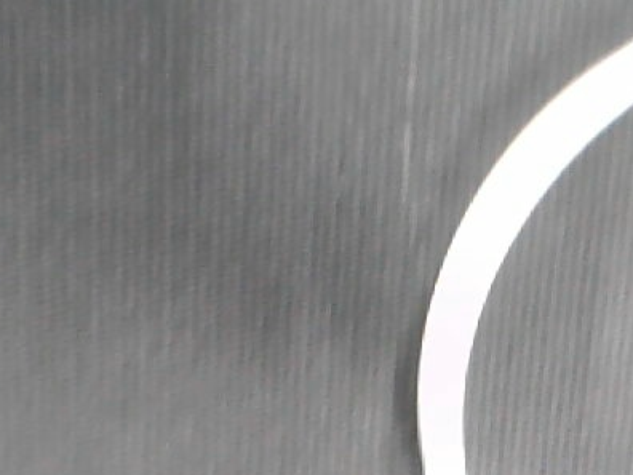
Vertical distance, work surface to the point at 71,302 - 0 mm
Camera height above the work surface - 169 mm
